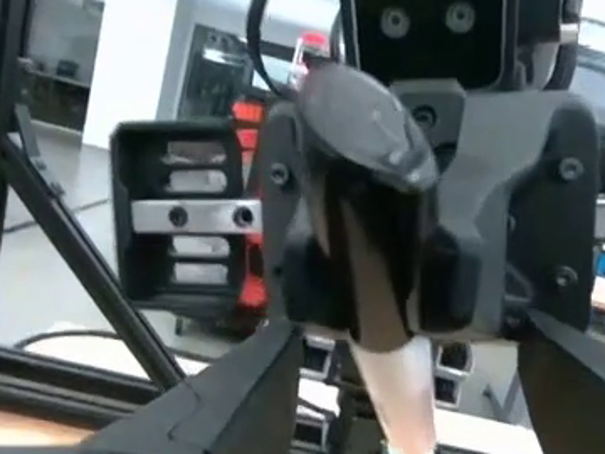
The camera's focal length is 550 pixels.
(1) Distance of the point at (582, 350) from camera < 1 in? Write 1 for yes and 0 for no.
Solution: 0
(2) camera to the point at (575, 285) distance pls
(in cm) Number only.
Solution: 12.0
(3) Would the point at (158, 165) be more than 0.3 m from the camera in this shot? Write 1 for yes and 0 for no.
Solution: 0
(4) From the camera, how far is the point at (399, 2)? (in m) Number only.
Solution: 0.157
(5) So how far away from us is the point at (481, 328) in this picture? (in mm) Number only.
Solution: 89
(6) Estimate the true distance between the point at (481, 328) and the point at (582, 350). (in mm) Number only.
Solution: 16
